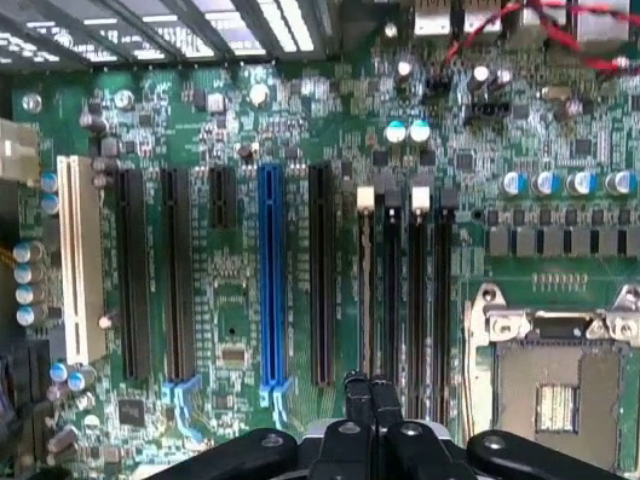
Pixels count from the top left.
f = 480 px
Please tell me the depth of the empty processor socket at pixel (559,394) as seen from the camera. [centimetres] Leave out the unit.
19.0
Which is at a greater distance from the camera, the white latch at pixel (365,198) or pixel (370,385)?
white latch at pixel (365,198)
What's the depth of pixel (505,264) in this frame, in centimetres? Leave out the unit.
19.1
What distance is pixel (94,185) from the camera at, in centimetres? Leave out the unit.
19.5
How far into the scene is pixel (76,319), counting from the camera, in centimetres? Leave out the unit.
19.6
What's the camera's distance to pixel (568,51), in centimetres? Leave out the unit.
17.4
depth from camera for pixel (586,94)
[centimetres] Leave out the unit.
18.5
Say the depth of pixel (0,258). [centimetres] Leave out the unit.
20.6
